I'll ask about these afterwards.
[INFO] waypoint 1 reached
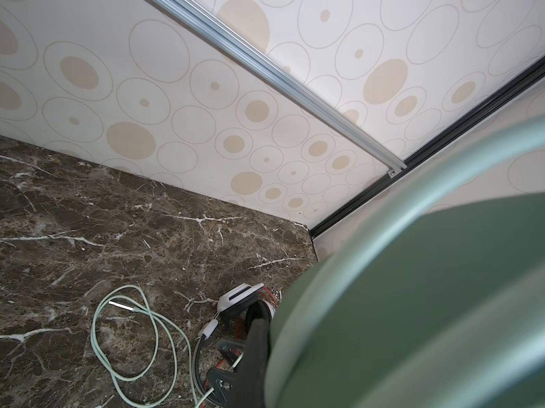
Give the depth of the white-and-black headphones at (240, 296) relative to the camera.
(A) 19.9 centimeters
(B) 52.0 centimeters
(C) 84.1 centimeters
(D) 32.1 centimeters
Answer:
B
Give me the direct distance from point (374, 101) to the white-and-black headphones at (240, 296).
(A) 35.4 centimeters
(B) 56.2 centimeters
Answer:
B
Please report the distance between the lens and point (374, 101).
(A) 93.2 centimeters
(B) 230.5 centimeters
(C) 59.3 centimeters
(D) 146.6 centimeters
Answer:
C
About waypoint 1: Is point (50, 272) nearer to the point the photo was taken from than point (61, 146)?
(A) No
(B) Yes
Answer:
B
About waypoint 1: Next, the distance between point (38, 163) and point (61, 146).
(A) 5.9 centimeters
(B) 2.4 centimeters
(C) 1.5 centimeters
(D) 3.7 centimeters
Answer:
A
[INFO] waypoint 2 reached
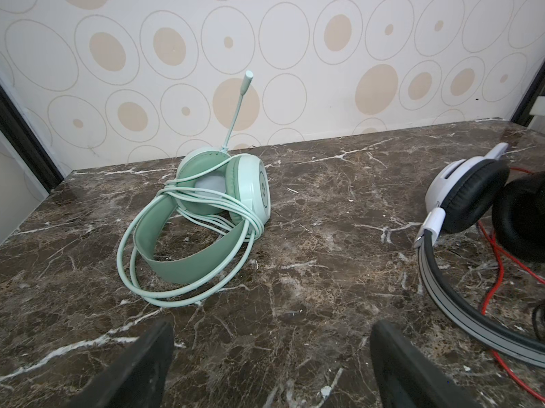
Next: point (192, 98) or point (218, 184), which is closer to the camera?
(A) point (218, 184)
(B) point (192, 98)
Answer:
A
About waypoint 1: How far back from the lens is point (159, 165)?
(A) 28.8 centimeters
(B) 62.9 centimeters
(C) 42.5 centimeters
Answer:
B
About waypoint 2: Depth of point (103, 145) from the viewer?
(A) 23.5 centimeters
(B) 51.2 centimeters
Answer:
B
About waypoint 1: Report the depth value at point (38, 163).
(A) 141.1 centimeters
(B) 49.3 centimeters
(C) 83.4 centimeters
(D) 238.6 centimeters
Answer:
B
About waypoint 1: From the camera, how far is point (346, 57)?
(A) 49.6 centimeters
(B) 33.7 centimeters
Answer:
A
